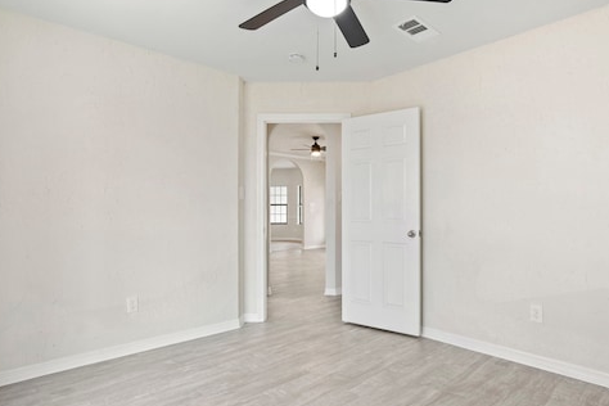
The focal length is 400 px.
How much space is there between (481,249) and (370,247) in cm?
110

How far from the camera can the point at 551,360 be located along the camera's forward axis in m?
2.78

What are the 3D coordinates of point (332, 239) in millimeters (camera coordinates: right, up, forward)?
(404, -515, 5528)

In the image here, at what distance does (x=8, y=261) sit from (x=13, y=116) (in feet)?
3.31

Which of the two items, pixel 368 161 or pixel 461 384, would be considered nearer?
pixel 461 384

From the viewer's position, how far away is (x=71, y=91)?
10.3 ft

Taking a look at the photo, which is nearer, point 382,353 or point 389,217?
point 382,353

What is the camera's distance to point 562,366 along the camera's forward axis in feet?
8.92

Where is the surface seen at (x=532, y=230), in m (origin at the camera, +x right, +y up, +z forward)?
(1.76, -0.21, 2.93)

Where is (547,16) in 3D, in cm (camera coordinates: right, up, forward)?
(174, 133, 271)

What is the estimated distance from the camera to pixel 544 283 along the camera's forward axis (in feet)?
9.34

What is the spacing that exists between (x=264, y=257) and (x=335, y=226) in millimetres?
1533

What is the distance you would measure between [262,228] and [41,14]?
8.24ft

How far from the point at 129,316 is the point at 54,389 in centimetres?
75

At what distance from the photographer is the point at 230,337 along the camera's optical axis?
12.2ft

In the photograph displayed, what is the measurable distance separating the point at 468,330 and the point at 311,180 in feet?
26.9

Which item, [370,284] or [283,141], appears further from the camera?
[283,141]

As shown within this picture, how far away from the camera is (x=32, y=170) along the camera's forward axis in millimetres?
2968

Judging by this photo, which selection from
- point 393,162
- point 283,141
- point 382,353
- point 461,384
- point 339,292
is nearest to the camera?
point 461,384

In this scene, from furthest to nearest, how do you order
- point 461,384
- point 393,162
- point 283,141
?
point 283,141 > point 393,162 > point 461,384

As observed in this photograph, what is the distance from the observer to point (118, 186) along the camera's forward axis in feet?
11.0

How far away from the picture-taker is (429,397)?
2.44 meters

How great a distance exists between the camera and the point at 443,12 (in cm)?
269
